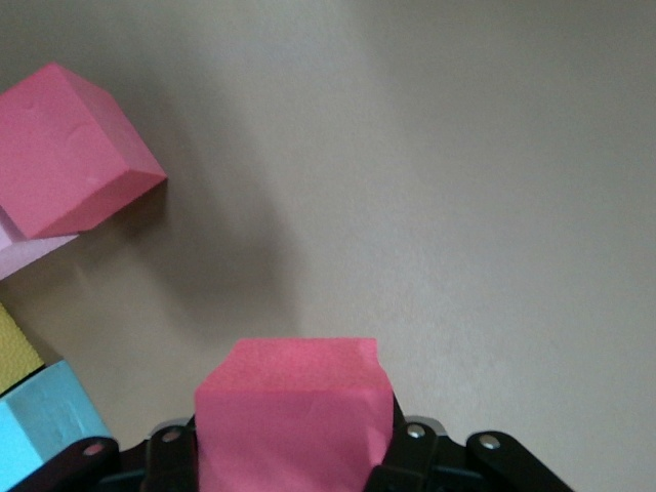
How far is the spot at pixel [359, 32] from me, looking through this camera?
0.249 meters
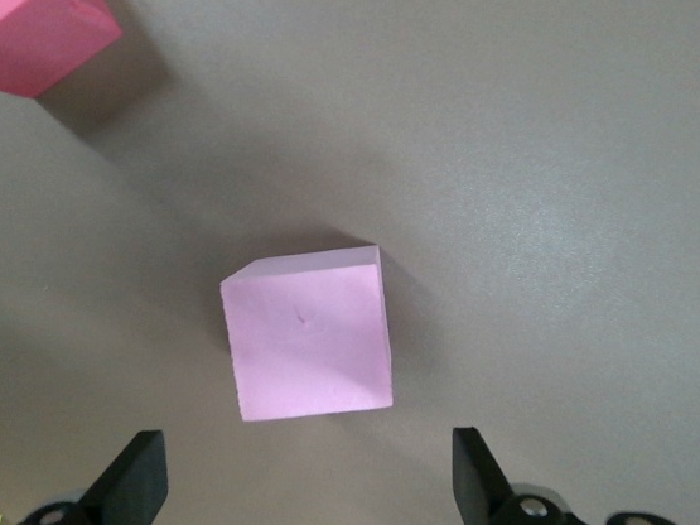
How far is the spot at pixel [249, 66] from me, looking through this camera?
0.237 meters
